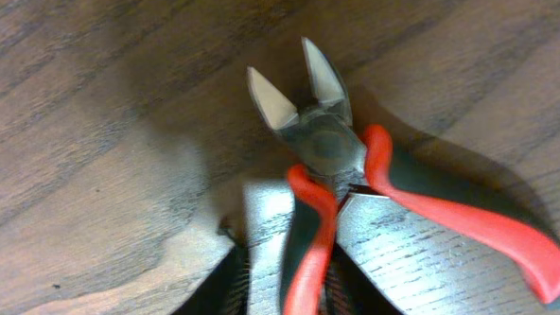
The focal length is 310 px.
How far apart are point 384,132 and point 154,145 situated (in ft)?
0.18

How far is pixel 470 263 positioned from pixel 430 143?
1.87 inches

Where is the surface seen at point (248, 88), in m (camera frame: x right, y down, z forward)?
(-0.007, -0.016, 0.070)

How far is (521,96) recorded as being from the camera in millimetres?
68

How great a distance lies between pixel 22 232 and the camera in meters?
0.09

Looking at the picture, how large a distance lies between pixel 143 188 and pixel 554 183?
0.11 meters

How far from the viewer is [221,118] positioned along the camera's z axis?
0.07 meters

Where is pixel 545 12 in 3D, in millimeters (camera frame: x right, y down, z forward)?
(53, -29, 60)

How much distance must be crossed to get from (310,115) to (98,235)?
0.07m

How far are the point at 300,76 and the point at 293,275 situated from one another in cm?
5.1

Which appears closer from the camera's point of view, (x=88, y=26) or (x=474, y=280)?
(x=88, y=26)

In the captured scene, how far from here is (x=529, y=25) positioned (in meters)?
0.06

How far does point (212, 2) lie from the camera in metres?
0.06

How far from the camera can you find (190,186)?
8.4cm

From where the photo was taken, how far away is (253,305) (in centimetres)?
10.7

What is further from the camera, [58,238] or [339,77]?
[58,238]

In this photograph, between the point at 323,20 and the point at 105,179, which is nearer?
the point at 323,20

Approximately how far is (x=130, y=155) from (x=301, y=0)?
0.06m

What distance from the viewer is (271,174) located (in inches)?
3.18

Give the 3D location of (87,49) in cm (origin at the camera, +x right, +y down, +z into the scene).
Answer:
(-4.2, -2.3, 6.7)

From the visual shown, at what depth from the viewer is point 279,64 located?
0.07m
